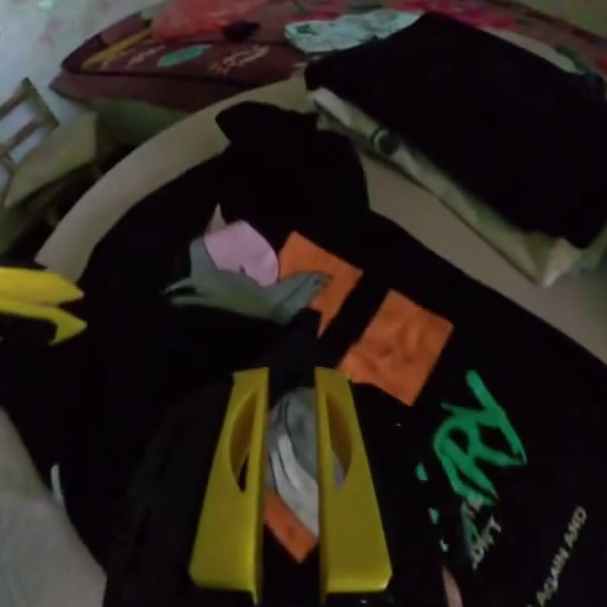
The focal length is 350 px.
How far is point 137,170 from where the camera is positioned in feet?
1.628

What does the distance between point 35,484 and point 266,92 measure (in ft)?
2.212

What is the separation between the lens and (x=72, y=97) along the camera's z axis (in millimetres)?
1386

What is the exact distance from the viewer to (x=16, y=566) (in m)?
0.213

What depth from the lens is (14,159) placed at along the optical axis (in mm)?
1324

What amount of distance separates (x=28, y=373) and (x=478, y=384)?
461 millimetres

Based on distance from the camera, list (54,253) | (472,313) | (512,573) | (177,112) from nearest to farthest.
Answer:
(512,573) < (472,313) < (54,253) < (177,112)

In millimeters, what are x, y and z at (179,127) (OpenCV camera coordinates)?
(-206, -310, 547)

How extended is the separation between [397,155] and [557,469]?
14.47 inches

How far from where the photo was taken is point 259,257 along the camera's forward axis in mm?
355

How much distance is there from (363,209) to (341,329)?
132mm

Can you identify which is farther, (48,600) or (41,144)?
(41,144)

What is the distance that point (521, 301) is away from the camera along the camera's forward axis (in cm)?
30.4

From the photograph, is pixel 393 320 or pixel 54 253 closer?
pixel 393 320

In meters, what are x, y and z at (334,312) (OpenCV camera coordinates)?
(0.028, 0.007, 0.318)

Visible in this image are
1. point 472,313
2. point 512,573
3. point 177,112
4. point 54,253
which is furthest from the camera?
point 177,112

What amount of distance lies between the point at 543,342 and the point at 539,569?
0.645ft

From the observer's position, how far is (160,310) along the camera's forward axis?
34.1 centimetres

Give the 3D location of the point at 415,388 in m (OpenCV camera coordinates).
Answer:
(0.093, 0.067, 0.271)

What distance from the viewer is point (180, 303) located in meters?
0.344

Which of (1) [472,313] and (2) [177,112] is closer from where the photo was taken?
(1) [472,313]

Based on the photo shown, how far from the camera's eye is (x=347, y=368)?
286 millimetres

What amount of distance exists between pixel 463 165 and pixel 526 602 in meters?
0.412
